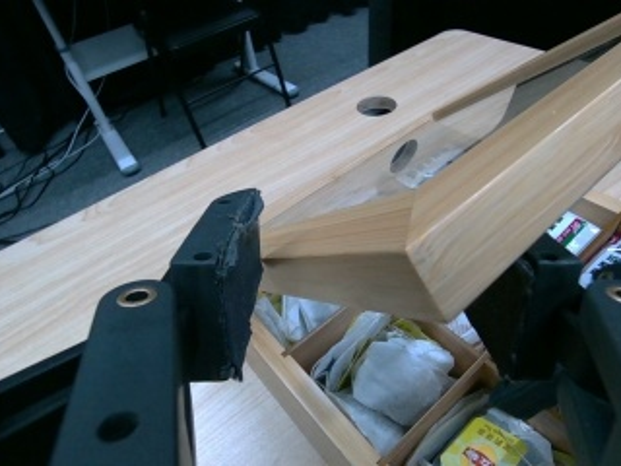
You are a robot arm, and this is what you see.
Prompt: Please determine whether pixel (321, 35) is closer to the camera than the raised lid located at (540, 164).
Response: no

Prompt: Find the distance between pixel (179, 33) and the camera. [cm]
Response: I'd say 156.4 centimeters.

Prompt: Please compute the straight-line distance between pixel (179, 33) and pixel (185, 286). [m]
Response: Around 1.719 meters, point to point.

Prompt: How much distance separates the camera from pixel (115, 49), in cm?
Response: The depth is 170.7 centimeters.

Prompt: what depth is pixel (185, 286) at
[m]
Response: Roughly 0.082 meters from the viewpoint.

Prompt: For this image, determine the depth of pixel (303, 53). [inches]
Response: Pixel (303, 53) sits about 93.2 inches away.

